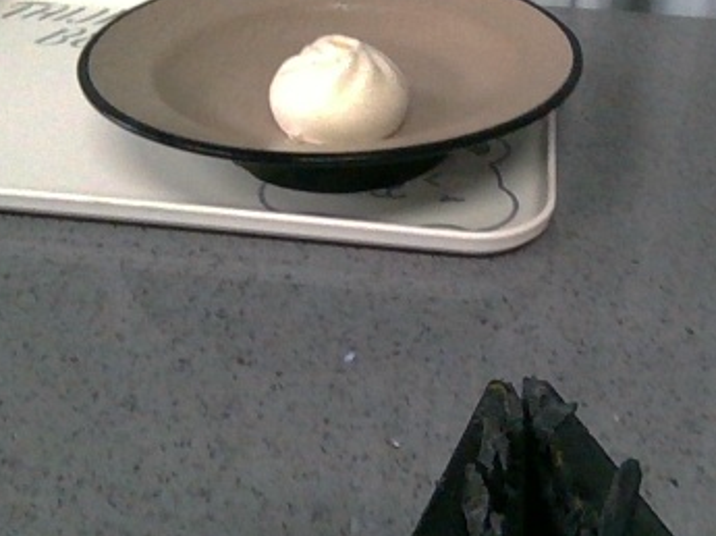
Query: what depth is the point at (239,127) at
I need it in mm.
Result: Roughly 377 mm from the viewpoint.
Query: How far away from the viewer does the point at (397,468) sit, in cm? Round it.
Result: That's 24 cm.
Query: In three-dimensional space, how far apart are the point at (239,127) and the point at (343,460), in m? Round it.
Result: About 0.18 m.
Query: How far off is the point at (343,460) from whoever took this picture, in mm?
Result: 246 mm from the camera.
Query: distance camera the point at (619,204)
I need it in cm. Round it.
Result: Estimated at 36 cm.
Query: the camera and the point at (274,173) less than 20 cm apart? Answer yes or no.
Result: No.
